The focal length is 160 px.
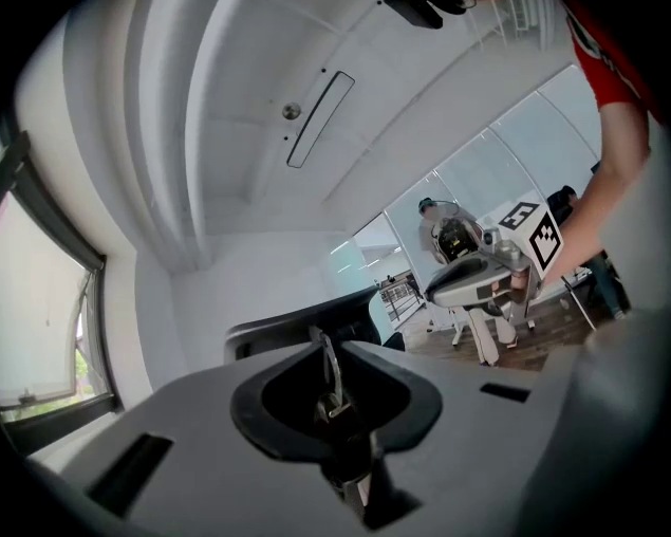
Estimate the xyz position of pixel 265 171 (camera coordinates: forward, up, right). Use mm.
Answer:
(2405, 1694, -1217)

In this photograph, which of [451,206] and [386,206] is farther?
[386,206]

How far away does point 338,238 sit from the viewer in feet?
11.354

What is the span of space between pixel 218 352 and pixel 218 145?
2790 millimetres

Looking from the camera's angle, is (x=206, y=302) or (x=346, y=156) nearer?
(x=206, y=302)

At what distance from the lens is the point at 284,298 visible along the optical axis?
2334 millimetres

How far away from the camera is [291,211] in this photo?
3.114 meters

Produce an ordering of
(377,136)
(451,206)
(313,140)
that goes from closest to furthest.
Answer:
(451,206) < (313,140) < (377,136)

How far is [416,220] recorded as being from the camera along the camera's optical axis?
251.9 cm

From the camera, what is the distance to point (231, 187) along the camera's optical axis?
2383 millimetres

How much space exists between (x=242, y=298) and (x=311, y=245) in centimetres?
154.6

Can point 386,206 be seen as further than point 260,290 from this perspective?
Yes

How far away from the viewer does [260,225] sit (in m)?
2.625

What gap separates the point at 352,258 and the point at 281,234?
5.030 feet

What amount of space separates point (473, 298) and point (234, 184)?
3.308 m

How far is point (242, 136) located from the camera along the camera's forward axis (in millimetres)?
1694

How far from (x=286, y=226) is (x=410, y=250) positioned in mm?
2309

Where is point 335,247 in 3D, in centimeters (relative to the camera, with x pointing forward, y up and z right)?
(329.0, 43.0, 0.0)

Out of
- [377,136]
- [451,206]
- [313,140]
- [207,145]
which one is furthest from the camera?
[377,136]

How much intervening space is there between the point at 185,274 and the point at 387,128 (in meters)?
4.124

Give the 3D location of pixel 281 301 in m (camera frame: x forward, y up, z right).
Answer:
(2.290, -0.500, -0.805)

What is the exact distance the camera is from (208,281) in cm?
183.0

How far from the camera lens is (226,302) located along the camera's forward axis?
1865 mm
